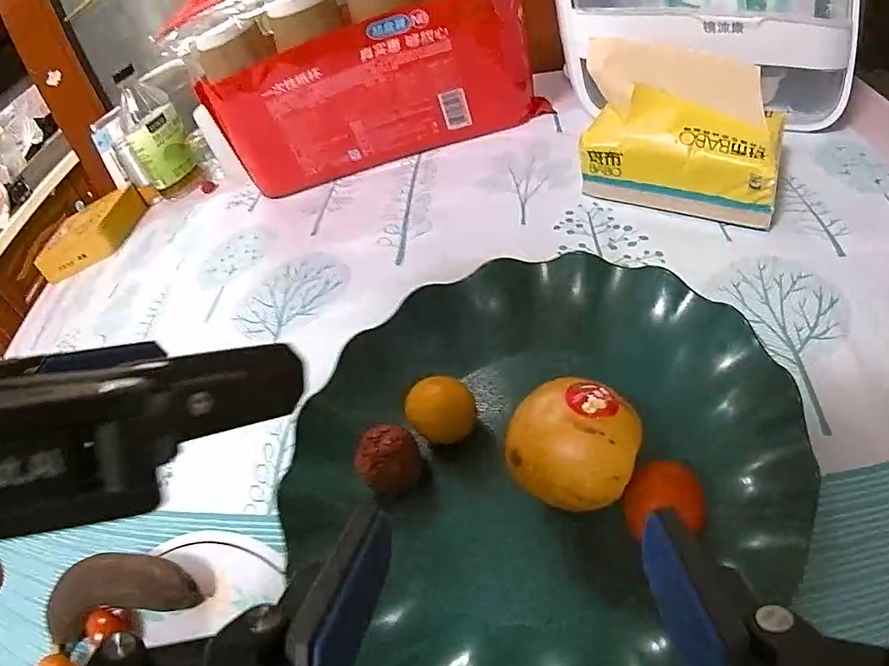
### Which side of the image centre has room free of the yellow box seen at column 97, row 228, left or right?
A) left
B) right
B

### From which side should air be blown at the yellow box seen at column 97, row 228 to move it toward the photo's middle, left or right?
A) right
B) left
B

